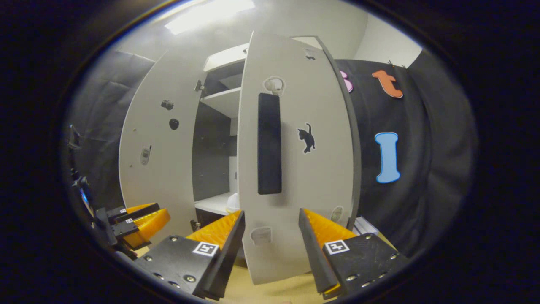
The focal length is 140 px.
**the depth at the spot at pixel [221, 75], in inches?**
19.3 inches

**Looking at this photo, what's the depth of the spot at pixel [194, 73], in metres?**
0.374 metres

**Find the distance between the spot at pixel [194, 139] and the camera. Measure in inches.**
16.9 inches

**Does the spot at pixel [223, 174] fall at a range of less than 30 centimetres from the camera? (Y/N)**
N

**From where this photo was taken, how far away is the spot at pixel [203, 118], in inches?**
19.0 inches

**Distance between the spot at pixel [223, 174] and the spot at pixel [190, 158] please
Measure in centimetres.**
24.1 centimetres

